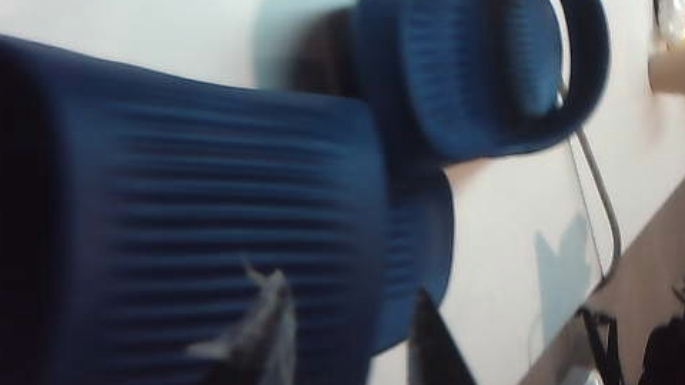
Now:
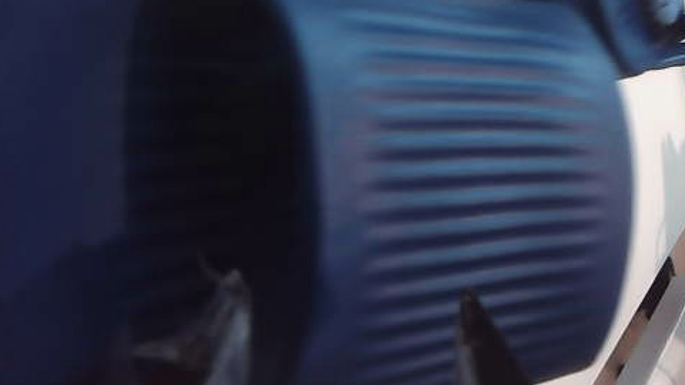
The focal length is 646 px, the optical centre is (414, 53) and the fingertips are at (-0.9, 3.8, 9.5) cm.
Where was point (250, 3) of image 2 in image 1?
[23, 92]
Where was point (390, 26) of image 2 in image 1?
[149, 116]
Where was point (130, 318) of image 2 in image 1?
out of view
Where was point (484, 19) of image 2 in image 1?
[255, 111]
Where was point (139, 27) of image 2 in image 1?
out of view
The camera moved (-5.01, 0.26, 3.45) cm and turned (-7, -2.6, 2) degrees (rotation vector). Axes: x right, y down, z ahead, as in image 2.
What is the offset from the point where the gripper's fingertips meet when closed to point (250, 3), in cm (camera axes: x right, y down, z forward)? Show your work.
In image 1: (23, 92)
Lens distortion: small
Corrected for the turn = (23, 92) rotated by (7, 2.6, -2) degrees = (63, 26)
Disparity in x = 63 − 250 = -187 px
Pixels from centre = 63 − 414 = -351 px
Depth = (focal length × move right − pixels from centre × move ahead) ÷ disparity = (646 × (-5.01) − (-351) × 3.45) ÷ (-187) = (-3236.46 − (-1210.95)) ÷ (-187) = -2025.51 ÷ (-187) = 10.8 cm
Right of the camera = (x − centre x) × depth ÷ focal length = (250 − 414) × 10.8 ÷ 646 = -2.7 cm
Down from the camera = (y − centre y) × depth ÷ focal length = (3 − 53) × 10.8 ÷ 646 = -0.8 cm
From the fingertips = (right, down, depth) − fingertips = (-2.7, -0.8, 10.8) − (-0.9, 3.8, 9.5) = (-1.8, -4.6, 1.3) cm
Is that point where the fingertips would close? no
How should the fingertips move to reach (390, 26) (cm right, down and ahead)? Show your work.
In image 1: (149, 116)
Lens distortion: small
Corrected for the turn = (149, 116) rotated by (7, 2.6, -2) degrees = (185, 45)
Disparity in x = 185 − 390 = -205 px
Pixels from centre = 185 − 414 = -229 px
Depth = (focal length × move right − pixels from centre × move ahead) ÷ disparity = (646 × (-5.01) − (-229) × 3.45) ÷ (-205) = (-3236.46 − (-790.05)) ÷ (-205) = -2446.41 ÷ (-205) = 11.9 cm
Right of the camera = (x − centre x) × depth ÷ focal length = (390 − 414) × 11.9 ÷ 646 = -0.4 cm
Down from the camera = (y − centre y) × depth ÷ focal length = (26 − 53) × 11.9 ÷ 646 = -0.5 cm
From the fingertips = (right, down, depth) − fingertips = (-0.4, -0.5, 11.9) − (-0.9, 3.8, 9.5) = (0.5, -4.3, 2.4) cm
Is that point where the fingertips would close? no
